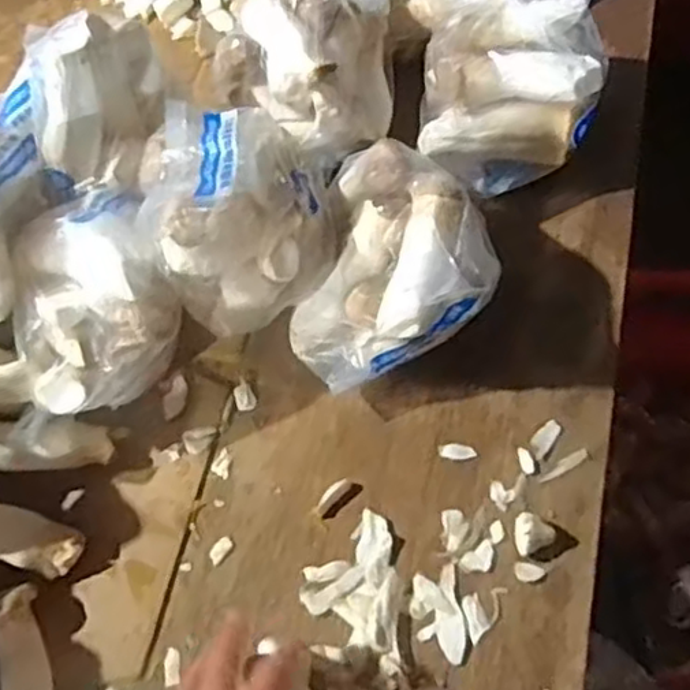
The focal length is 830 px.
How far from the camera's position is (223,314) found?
56.5cm

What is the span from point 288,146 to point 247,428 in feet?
0.67

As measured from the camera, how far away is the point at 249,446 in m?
0.61

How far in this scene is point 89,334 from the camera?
54.6cm

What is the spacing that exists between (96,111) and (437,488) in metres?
0.35

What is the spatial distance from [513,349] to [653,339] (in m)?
0.77

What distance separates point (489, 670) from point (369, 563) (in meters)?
0.10

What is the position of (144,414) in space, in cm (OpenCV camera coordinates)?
(-14.2, 4.7, 61.4)

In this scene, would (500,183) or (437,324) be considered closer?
(437,324)

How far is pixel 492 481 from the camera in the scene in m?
0.57

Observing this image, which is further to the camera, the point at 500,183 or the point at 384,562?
the point at 500,183

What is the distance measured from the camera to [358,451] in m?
0.59

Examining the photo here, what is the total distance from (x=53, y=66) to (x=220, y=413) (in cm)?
26.7

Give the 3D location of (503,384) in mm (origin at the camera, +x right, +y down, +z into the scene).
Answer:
(115, 27, 601)

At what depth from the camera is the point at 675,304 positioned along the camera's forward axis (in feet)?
4.16

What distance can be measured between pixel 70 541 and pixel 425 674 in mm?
240

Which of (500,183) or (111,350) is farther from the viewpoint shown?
(500,183)

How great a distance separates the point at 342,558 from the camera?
0.57 metres

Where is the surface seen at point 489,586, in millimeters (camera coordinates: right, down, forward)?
(93, 151, 550)

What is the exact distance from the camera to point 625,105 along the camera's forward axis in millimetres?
682

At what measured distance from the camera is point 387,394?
608mm
